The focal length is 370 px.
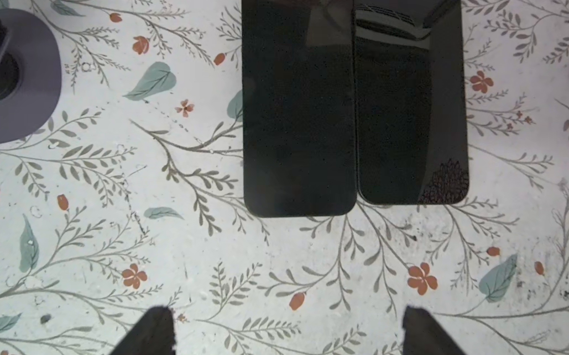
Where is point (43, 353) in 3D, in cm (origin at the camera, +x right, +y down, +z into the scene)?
(-14.5, 9.7, 24.3)

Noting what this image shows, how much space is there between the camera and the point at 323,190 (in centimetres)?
23.8

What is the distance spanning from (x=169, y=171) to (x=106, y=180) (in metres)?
0.039

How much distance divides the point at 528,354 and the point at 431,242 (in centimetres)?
8.7

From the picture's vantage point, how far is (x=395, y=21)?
232mm

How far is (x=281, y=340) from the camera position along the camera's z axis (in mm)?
246

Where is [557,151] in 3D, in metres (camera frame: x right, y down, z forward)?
(0.181, -0.017, 0.244)

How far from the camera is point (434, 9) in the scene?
0.231m

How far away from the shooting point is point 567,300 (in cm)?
24.8

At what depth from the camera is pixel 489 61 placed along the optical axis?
242mm

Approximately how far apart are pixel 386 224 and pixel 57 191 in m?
0.209

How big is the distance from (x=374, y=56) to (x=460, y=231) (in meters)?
0.120

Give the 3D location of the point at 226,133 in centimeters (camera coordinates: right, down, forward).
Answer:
(-3.7, -2.8, 24.1)

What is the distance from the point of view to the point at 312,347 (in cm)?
24.7

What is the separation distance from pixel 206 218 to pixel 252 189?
3.4 cm

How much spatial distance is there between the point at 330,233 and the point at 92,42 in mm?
194

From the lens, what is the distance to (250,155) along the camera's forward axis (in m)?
0.236

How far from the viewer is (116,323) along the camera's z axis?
0.244 m
